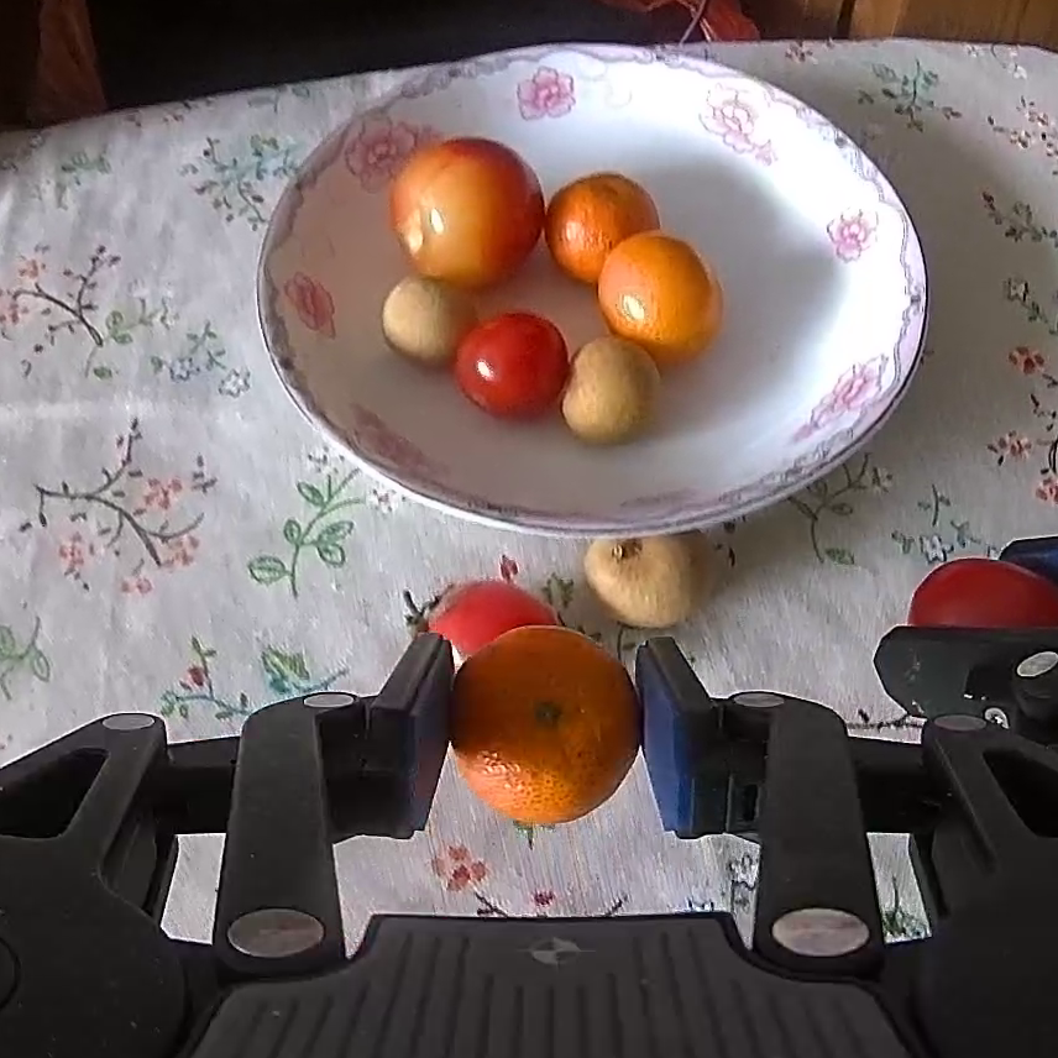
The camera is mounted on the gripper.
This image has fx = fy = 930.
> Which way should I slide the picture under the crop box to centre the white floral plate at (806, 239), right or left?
Left.
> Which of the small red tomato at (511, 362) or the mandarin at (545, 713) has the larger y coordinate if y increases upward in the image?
The small red tomato.
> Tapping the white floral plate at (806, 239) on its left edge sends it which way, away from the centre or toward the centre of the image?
Away from the centre.
